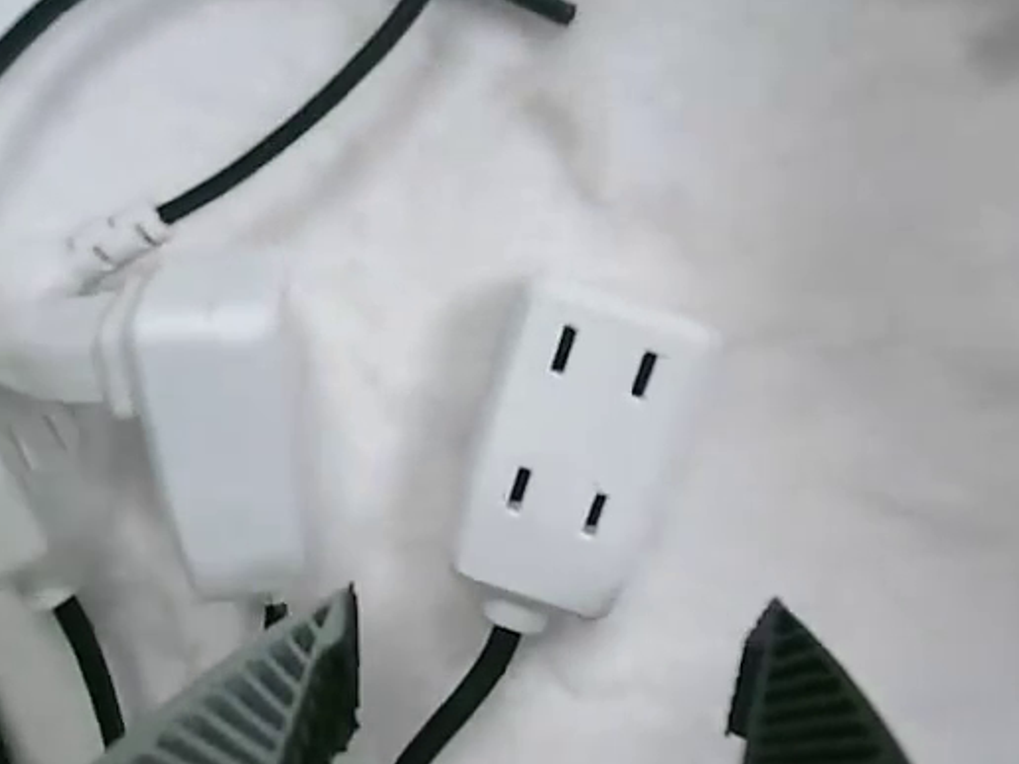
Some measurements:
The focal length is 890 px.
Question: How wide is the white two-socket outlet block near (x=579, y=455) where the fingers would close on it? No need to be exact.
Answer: roughly 1 in

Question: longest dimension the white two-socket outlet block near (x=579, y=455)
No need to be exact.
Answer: close to 2 in

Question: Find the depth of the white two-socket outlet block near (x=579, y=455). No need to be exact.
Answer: Roughly 5 in from the viewpoint.

